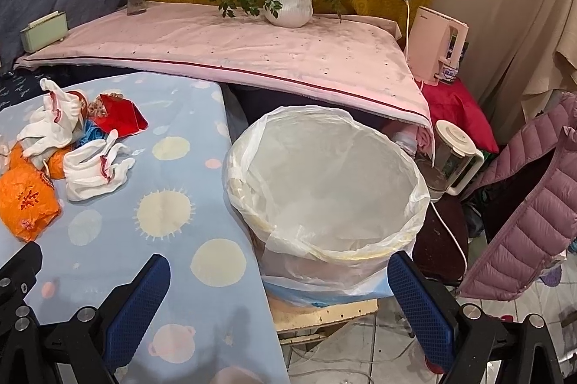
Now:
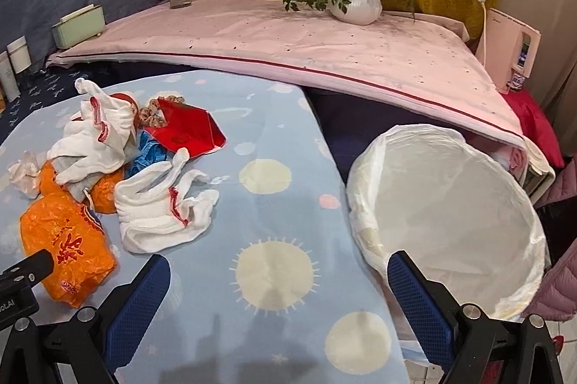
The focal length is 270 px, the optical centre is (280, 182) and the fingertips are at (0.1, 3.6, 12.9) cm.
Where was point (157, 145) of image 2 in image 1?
[97, 129]
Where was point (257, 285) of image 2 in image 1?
[150, 219]
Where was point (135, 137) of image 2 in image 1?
[82, 123]
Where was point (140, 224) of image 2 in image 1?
[79, 181]
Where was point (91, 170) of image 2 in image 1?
[48, 146]
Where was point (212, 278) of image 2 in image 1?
[122, 215]
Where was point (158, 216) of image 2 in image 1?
[92, 177]
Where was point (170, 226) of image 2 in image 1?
[98, 182]
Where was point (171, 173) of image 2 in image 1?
[105, 148]
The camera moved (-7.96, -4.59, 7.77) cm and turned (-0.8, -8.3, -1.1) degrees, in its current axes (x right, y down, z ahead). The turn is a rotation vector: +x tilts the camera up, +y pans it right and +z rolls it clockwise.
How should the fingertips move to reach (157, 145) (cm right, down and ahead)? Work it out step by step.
Same point in image 1: (97, 129)
Lens distortion: too large to triangulate
Estimated depth ≈ 28.4 cm
Right of the camera ≈ -14.1 cm
Down from the camera ≈ -4.2 cm
From the fingertips = (right, down, depth) − fingertips = (-14.1, -4.2, 28.4) − (0.1, 3.6, 12.9) = (-14.2, -7.8, 15.5) cm
Would closing now pinch that exact spot? no
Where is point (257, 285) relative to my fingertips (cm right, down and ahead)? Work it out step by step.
Same point in image 1: (150, 219)
Lens distortion: significant, but it mostly cancels in the depth
With the camera's turn undone = (150, 219) rotated by (0.8, 8.3, 1.1) degrees = (195, 211)
Shift in y = 211 − 285 = -74 px
Pixels from centre = 211 − 182 = 29 px
Depth = (focal length × move down − pixels from centre × move ahead) / shift = (270 × (-4.59) − 29 × 7.77) / (-74) = (-1239.3 − 225.33) / (-74) = -1464.63 / (-74) = 19.8 cm
Right of the camera ≈ -1.8 cm
Down from the camera ≈ 8.0 cm
From the fingertips = (right, down, depth) − fingertips = (-1.8, 8.0, 19.8) − (0.1, 3.6, 12.9) = (-1.9, 4.4, 6.9) cm
Would closing now pinch that exact spot? no
